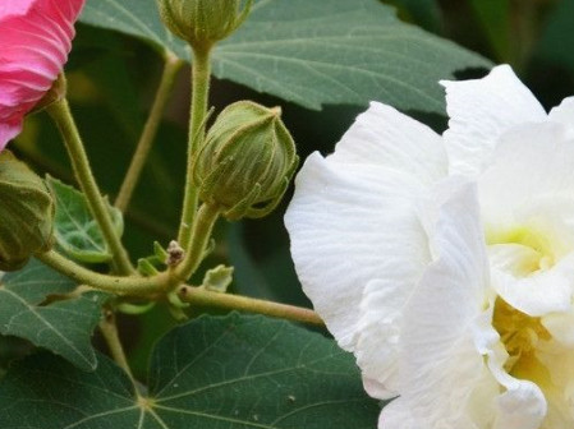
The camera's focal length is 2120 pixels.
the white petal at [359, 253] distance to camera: 43cm
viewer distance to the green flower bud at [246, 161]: 44cm
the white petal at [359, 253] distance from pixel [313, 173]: 2cm
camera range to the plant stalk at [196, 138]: 47cm
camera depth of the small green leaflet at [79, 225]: 50cm
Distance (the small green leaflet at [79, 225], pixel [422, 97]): 10cm
